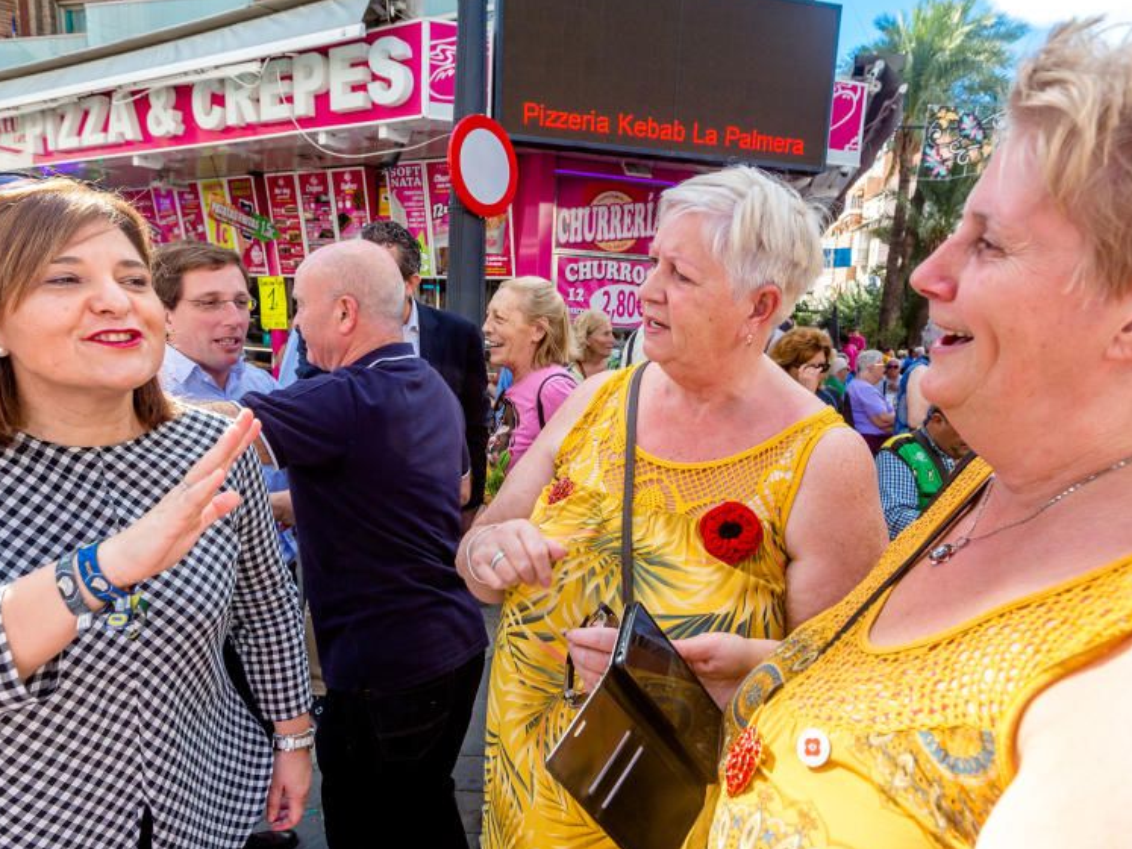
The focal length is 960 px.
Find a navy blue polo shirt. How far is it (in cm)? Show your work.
Pixel: (378, 519)
Edges: (356, 361), (402, 689)
Apparent span = sqrt((402 - 356)^2 + (689 - 361)^2) = 331 px
Actual span: about 73.5 cm
Depth = focal length * actual span / apparent span = 960 * 73.5 / 331 = 213.2 cm
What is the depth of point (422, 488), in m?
2.19
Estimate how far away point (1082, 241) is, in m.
1.21
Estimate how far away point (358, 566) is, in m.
2.14
